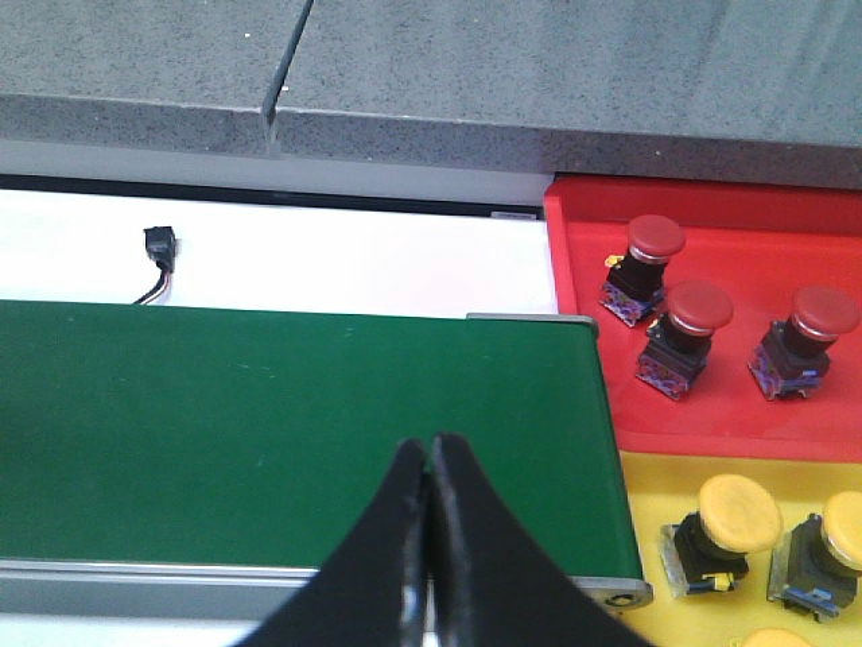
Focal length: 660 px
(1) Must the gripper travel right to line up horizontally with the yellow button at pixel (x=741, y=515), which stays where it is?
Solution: Yes.
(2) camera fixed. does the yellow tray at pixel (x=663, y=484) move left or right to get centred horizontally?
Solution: Left.
